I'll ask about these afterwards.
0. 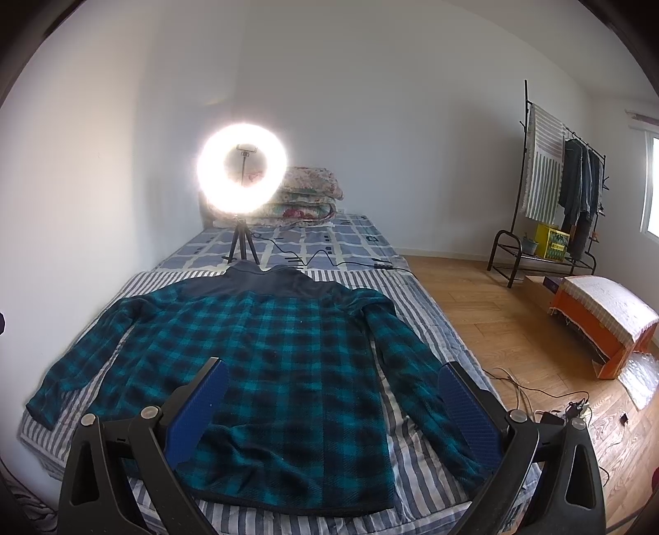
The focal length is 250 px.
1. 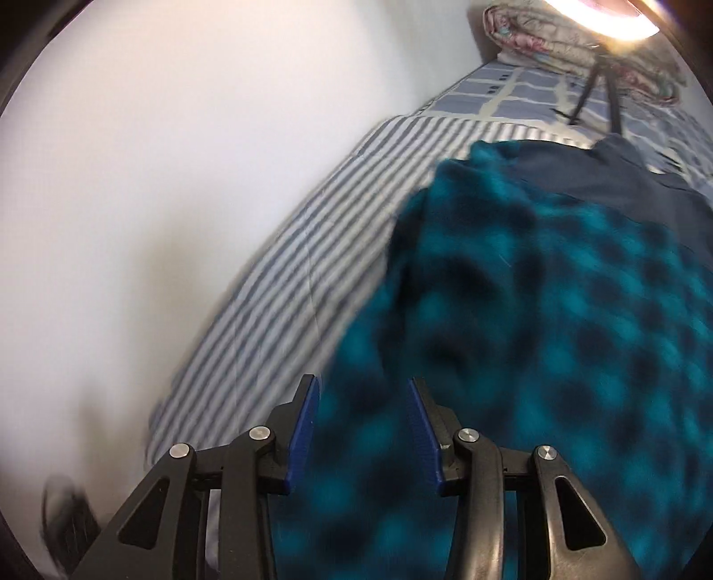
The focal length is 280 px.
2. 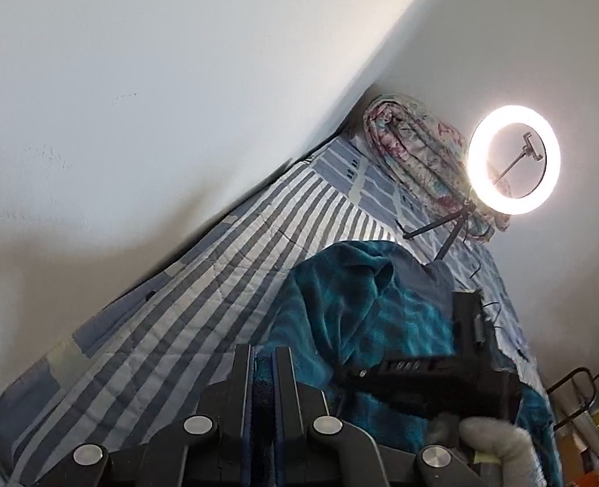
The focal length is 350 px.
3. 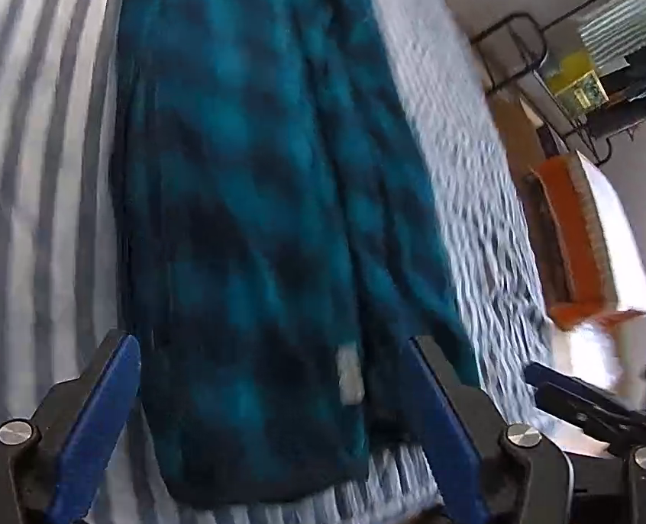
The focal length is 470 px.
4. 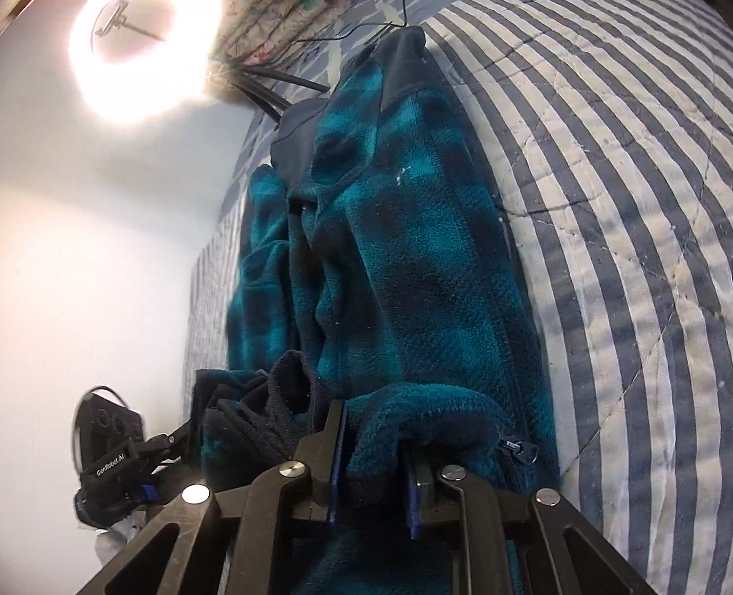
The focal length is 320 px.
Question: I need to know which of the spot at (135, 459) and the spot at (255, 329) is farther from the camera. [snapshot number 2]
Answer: The spot at (255, 329)

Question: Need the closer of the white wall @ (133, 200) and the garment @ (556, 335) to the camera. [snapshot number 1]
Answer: The garment

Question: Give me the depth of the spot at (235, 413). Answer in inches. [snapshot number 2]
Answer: 3.1 in

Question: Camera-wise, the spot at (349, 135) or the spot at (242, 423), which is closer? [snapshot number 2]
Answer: The spot at (242, 423)

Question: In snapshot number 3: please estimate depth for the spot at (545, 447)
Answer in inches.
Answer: 2.9 in

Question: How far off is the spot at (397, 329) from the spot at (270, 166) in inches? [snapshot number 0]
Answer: 24.5 in

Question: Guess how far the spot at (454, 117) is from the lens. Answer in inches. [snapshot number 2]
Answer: 56.9 in

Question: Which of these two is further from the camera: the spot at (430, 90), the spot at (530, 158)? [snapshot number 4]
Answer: The spot at (430, 90)

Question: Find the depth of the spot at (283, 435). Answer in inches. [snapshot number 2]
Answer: 2.9 in

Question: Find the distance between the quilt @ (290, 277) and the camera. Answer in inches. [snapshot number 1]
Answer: 11.3 in

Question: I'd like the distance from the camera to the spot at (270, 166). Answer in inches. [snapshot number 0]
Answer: 29.4 in

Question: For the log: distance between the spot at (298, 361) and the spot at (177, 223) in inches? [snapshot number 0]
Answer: 34.3 in

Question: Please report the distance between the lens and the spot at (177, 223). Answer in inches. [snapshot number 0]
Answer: 36.6 in

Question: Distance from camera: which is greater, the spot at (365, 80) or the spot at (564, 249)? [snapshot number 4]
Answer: The spot at (365, 80)

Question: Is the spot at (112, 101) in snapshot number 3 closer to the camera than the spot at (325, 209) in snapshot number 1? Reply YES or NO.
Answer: YES

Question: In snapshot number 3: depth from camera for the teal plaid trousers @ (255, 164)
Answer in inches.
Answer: 10.3 in

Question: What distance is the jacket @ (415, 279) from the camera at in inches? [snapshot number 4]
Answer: 5.6 in

